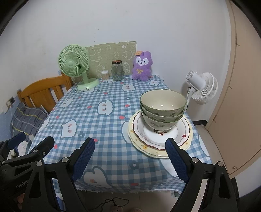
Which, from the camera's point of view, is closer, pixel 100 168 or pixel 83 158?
pixel 83 158

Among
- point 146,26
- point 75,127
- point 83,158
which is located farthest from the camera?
point 146,26

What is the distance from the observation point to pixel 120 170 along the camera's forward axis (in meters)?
0.24

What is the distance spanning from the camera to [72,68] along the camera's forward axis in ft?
1.57

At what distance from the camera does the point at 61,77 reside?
674 millimetres

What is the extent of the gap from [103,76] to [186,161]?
729mm

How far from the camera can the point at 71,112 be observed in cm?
44.1

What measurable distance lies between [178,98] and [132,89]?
343 mm

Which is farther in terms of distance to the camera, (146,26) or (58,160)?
(146,26)

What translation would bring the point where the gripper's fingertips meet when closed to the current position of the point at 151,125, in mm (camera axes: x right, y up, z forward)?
(56, 2, 128)

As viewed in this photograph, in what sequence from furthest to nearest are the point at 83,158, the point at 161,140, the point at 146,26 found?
the point at 146,26
the point at 161,140
the point at 83,158

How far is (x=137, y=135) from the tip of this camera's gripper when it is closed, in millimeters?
136

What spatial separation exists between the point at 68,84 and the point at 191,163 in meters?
0.92

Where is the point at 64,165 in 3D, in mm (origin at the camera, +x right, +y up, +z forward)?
(-53, -44, 61)

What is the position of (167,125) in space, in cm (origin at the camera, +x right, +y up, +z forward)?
(9.2, -3.3, 23.6)

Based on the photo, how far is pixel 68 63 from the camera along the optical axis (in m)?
0.45

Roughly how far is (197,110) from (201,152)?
1049mm

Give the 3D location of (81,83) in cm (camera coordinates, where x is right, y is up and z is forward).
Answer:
(-36.2, 21.3, 66.9)

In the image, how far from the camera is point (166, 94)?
297mm

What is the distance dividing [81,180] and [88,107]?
1.113 feet

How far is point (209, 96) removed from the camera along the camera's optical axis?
553mm

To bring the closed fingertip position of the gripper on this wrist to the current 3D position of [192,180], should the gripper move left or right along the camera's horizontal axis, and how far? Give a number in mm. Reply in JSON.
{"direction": "right", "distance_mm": 43}

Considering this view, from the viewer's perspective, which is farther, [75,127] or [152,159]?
[75,127]

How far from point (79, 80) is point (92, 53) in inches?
10.23

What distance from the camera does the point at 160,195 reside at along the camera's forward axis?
0.63 metres

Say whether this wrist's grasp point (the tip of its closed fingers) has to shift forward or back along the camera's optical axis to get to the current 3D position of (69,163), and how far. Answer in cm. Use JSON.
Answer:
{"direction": "back", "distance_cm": 6.4}

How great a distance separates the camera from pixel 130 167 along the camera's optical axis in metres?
0.24
